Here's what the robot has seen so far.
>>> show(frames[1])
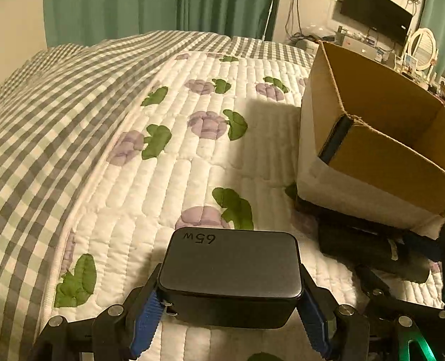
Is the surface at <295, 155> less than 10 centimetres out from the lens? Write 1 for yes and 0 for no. 0
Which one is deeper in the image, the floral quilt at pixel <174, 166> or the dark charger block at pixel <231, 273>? the floral quilt
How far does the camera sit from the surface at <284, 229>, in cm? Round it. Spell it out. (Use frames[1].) sixteen centimetres
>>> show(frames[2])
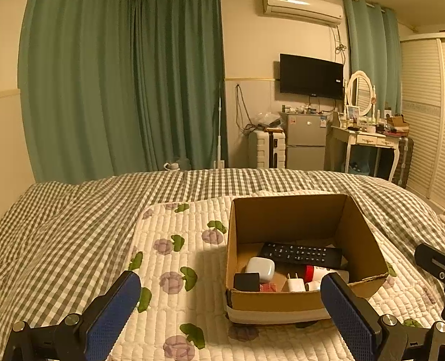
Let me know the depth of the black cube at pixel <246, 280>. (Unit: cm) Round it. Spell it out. twenty-nine centimetres
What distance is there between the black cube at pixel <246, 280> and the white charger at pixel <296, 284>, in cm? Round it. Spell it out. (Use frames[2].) seven centimetres
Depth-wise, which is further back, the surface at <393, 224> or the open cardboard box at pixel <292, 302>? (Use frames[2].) the surface at <393, 224>
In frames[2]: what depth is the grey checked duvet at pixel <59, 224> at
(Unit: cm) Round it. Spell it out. forty centimetres
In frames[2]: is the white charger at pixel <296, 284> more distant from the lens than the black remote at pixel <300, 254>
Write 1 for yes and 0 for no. 0
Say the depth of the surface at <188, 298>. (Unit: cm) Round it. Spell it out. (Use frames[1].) eight centimetres
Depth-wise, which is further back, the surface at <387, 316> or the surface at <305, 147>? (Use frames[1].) the surface at <305, 147>
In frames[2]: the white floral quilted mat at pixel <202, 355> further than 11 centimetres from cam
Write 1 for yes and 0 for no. 1
